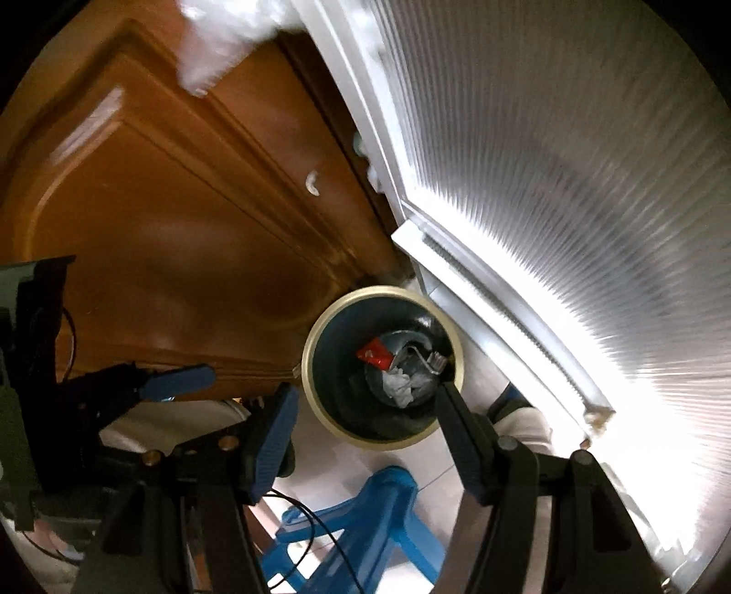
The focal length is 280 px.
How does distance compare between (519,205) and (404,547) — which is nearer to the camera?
(519,205)

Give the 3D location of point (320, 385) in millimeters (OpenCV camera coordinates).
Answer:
(-74, 115, 433)

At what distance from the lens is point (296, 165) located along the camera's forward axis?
203mm

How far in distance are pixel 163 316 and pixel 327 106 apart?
0.235 meters

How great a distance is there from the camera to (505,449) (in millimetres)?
74

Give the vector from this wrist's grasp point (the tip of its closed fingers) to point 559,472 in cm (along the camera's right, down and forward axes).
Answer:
(6.1, 1.5, -6.6)

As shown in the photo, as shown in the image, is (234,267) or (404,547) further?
(404,547)

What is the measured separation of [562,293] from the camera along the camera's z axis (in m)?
0.142

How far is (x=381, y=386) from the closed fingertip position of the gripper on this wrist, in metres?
0.488

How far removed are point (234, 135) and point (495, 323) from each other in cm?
24.3

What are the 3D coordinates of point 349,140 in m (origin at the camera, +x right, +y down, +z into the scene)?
(-0.015, -0.153, 0.215)

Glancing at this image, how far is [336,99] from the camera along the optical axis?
172 millimetres

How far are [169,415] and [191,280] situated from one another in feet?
0.618

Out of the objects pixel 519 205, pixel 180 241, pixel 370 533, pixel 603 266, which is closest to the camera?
pixel 603 266

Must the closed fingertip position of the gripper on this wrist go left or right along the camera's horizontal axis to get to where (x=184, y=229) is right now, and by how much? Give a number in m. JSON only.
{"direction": "left", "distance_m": 0.142}

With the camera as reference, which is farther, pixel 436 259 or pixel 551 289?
pixel 436 259

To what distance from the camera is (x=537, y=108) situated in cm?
6.3

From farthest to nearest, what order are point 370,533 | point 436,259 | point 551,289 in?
point 370,533 > point 436,259 > point 551,289

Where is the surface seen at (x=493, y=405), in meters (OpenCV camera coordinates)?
(0.270, 0.197, 0.532)

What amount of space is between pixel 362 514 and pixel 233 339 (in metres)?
0.386

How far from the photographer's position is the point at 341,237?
0.325 m

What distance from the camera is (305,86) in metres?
0.147

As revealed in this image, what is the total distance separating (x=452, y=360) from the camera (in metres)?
0.381

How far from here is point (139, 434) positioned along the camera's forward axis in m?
0.218

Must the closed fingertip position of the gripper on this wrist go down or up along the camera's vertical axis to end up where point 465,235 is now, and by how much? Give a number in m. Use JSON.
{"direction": "up", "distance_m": 0.091}

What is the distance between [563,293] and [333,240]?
25.0 centimetres

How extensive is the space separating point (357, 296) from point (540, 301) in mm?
290
